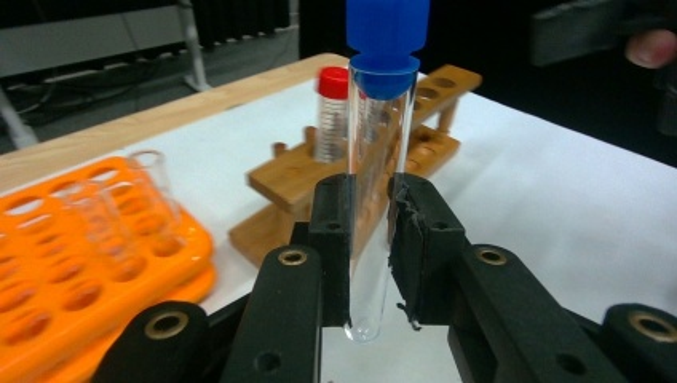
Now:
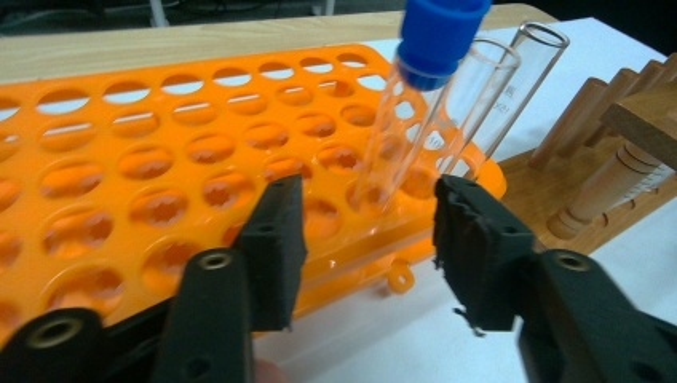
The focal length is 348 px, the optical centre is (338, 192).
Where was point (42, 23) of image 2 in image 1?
out of view
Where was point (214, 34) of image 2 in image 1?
[18, 161]
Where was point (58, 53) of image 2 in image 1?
out of view
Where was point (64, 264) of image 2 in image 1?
out of view
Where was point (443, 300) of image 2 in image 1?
hidden
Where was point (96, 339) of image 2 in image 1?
on the gripper
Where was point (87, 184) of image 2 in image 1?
out of view
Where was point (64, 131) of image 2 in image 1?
out of view
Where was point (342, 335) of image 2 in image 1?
out of view
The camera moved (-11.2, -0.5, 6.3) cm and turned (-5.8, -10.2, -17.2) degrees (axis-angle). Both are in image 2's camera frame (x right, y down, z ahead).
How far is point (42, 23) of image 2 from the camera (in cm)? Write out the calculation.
Match in image 1: out of view, so can't triangulate
Depth by eye ≈ 136.3 cm
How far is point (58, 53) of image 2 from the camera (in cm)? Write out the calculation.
Match in image 1: out of view, so can't triangulate
Depth by eye ≈ 26.5 cm
